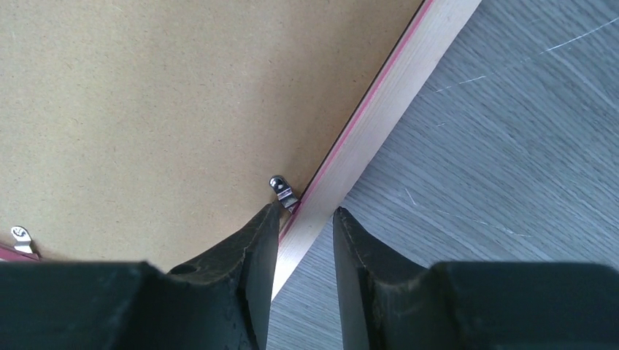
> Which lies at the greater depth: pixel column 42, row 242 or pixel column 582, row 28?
Pixel column 42, row 242.
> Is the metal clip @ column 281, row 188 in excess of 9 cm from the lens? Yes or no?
Yes.
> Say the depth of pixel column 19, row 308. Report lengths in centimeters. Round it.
3 cm.
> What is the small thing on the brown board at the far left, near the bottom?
It's a small, shiny metal tab with a rounded end.
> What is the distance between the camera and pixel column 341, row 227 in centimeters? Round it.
11 cm.
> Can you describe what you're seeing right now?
Two black gripper fingers are at the pale edge of a flat brown board with small metal tabs, which looks like the back of a picture frame, on a grey wood-grain surface.
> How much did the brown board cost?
I can't tell its price.
